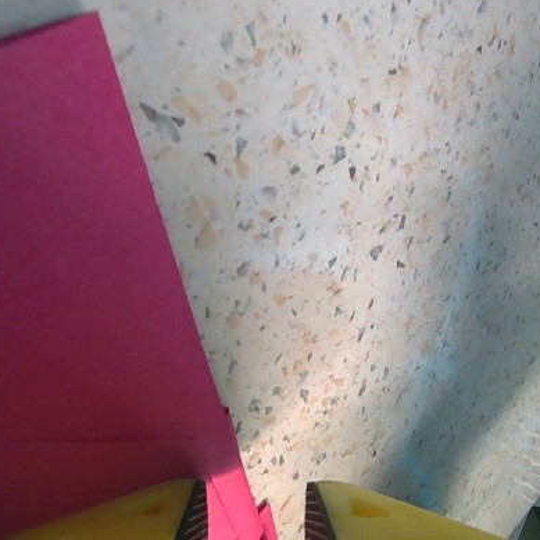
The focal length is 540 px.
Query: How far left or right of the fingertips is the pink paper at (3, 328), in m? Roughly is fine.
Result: left: 0.03
